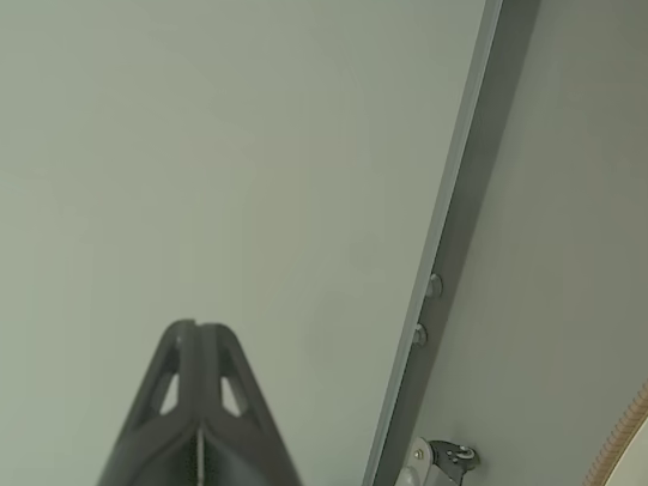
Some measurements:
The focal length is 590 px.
Input: Work out whether point (538, 7) or point (185, 40) is the more distant one.
Output: point (538, 7)
Input: Point (371, 430) and point (460, 6): which one is nearer to the camera?
Output: point (460, 6)
Input: From where this photo was taken, how far away is point (4, 365) (millimeters)?
Output: 720
